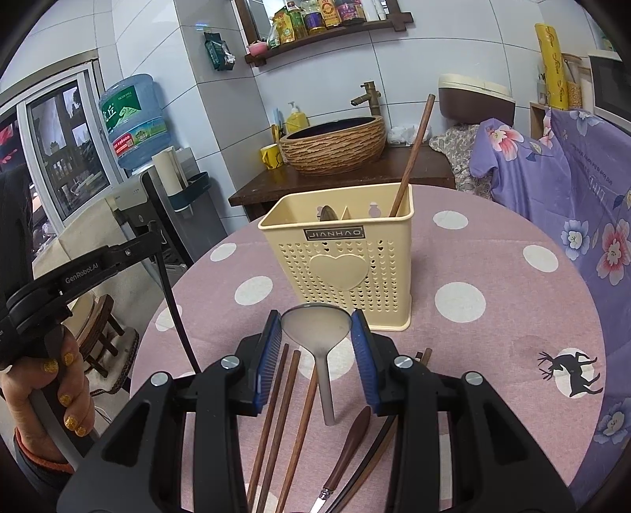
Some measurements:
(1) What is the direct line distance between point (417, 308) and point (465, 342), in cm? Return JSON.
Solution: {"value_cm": 7.9}
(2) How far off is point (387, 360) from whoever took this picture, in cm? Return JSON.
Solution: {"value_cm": 8.4}
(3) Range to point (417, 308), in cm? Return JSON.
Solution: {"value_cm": 28.3}
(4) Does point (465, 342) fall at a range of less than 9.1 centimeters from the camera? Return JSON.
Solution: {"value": false}
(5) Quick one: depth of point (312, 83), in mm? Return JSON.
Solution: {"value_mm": 905}
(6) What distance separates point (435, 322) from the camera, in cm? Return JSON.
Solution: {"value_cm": 25.9}
